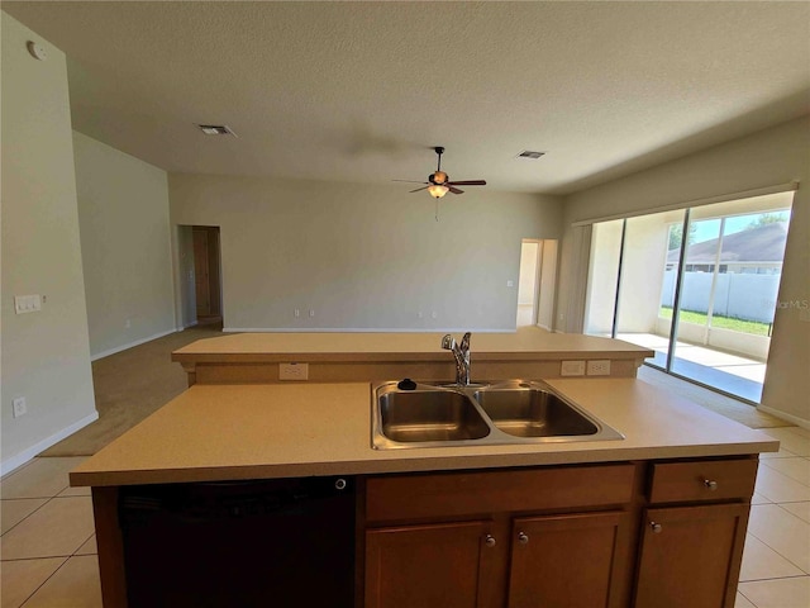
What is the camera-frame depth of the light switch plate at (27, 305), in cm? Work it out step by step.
Edges: (14, 305), (43, 302)
Actual span across the line of sight ~ 19.5 cm
Apparent span = sqrt((43 - 14)**2 + (305 - 302)**2) = 29 px
Focal length ~ 340 px
Depth = focal length * actual span / apparent span = 340 * 19.5 / 29 = 228.6 cm
